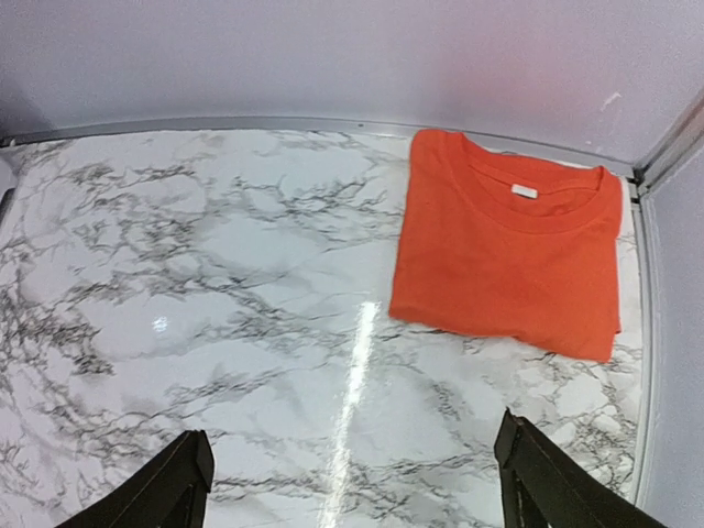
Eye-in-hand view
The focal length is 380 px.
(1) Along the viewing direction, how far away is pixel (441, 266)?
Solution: 32.7 cm
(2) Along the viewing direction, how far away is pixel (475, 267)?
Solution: 32.5 cm
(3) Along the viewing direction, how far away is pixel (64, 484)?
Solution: 31.1 cm
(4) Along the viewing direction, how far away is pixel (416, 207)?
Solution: 35.0 cm
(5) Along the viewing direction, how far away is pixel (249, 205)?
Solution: 40.3 cm
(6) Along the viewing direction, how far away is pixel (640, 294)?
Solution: 32.0 cm
